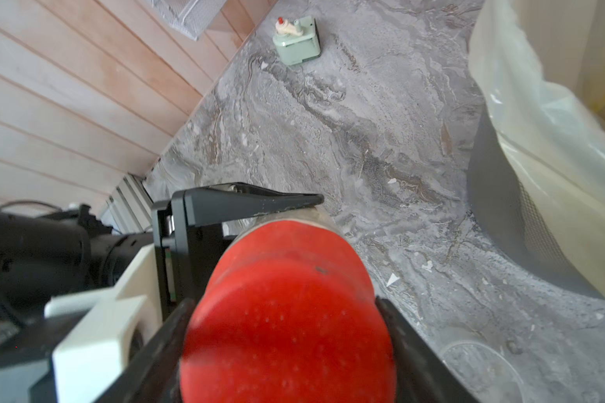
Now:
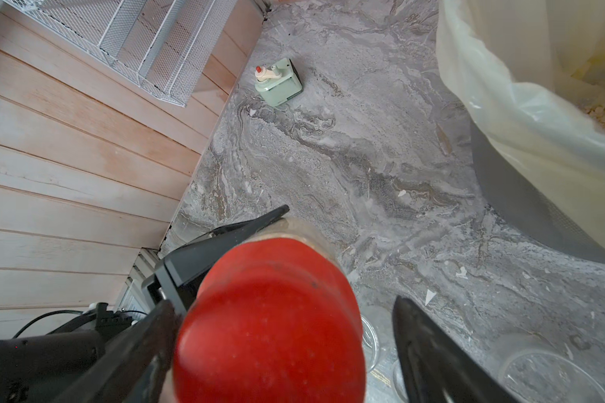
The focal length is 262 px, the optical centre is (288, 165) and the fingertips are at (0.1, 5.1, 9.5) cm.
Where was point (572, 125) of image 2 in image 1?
[587, 133]
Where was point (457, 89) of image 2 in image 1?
[482, 80]
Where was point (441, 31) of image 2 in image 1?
[483, 17]
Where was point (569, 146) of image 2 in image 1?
[575, 155]
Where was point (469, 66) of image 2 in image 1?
[502, 55]
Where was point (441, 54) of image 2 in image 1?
[475, 44]
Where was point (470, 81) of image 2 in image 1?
[499, 72]
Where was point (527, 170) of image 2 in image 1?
[526, 176]
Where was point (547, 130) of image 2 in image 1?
[560, 135]
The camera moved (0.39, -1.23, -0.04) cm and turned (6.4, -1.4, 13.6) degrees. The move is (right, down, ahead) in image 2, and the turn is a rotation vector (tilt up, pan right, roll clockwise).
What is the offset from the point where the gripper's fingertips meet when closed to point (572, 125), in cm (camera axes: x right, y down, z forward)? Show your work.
In image 1: (587, 133)
Lens distortion: small
With the camera's turn undone = (587, 133) rotated by (-6.4, 1.4, -13.6) degrees = (582, 91)
Disparity in y = 91 - 125 = -34 px
Pixels from centre = 91 - 165 = -74 px
Depth = (focal length · move down - pixels from centre · move ahead) / disparity = (262 · (-1.23) - (-74) · (-0.04)) / (-34) = (-322.26 - 2.96) / (-34) = -325.22 / (-34) = 9.6 cm
Right of the camera = (x - centre x) · depth / focal length = (572 - 288) · 9.6 / 262 = 10.4 cm
Down from the camera = (y - centre y) · depth / focal length = (125 - 165) · 9.6 / 262 = -1.5 cm
Offset = (right, down, depth) - fingertips = (10.4, -1.5, 9.6) - (0.1, 5.1, 9.5) = (10.3, -6.6, 0.1) cm
Is that point where the fingertips would close? no
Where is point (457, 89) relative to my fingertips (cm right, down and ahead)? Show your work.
In image 1: (482, 80)
Lens distortion: small
With the camera's turn undone = (482, 80) rotated by (-6.4, 1.4, -13.6) degrees = (463, 67)
Disparity in y = 67 - 89 = -22 px
Pixels from centre = 67 - 165 = -98 px
Depth = (focal length · move down - pixels from centre · move ahead) / disparity = (262 · (-1.23) - (-98) · (-0.04)) / (-22) = (-322.26 - 3.92) / (-22) = -326.18 / (-22) = 14.8 cm
Right of the camera ≈ 9.6 cm
Down from the camera ≈ -4.0 cm
Offset = (right, down, depth) - fingertips = (9.6, -4.0, 14.8) - (0.1, 5.1, 9.5) = (9.5, -9.1, 5.3) cm
Is that point where the fingertips would close? no
